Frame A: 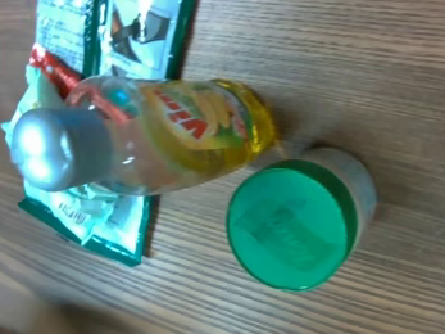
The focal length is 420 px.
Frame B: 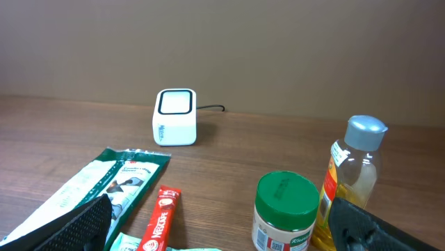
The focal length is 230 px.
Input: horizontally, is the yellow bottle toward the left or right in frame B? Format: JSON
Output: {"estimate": "right"}
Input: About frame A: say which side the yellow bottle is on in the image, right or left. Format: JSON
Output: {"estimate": "left"}
